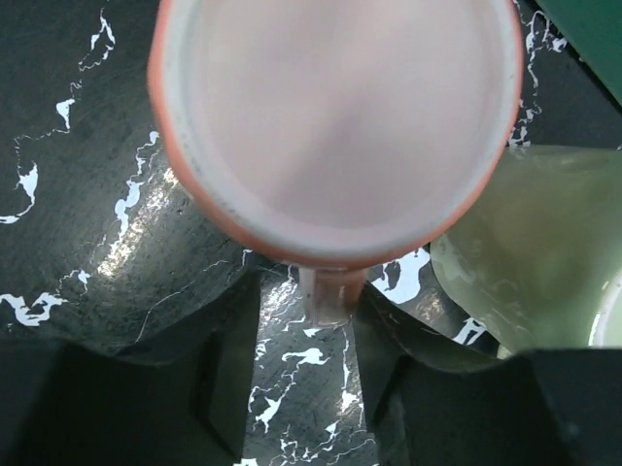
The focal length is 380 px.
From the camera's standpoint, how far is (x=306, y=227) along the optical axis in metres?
0.078

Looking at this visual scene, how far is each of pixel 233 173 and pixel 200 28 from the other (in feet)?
0.087

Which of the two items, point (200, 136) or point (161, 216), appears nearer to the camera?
point (200, 136)

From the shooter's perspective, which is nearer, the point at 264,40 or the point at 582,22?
the point at 264,40

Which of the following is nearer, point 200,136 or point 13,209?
point 200,136

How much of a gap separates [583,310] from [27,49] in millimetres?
208

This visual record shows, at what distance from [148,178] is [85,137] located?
29 millimetres

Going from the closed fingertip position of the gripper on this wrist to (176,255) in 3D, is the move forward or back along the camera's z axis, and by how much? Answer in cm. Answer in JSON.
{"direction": "forward", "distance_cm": 2.2}

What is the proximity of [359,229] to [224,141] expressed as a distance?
33 millimetres

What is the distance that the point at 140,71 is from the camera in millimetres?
150

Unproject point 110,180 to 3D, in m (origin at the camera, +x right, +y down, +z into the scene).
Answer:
(-0.086, -0.024, 0.160)

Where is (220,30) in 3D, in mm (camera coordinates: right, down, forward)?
(-17, -38, 69)

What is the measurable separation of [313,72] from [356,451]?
209 millimetres

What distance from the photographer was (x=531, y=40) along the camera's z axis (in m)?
0.163

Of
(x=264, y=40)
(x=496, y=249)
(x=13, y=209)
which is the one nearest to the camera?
(x=264, y=40)

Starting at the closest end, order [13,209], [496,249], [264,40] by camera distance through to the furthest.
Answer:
[264,40], [496,249], [13,209]

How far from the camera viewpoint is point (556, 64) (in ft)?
0.547

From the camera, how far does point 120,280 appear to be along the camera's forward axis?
6.75 inches

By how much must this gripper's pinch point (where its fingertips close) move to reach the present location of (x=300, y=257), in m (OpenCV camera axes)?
(-0.001, -0.015, -0.070)

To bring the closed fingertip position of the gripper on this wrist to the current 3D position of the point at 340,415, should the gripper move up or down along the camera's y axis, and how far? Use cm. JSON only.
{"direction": "down", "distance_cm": 7.8}

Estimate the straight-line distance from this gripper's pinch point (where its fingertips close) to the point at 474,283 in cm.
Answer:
6.6

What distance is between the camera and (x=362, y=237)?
0.264ft

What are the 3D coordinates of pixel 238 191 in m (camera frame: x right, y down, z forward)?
(-0.015, -0.009, 0.075)

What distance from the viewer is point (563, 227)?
0.110 m

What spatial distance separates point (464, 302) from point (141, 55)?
0.170 m

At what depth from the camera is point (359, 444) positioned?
0.210m
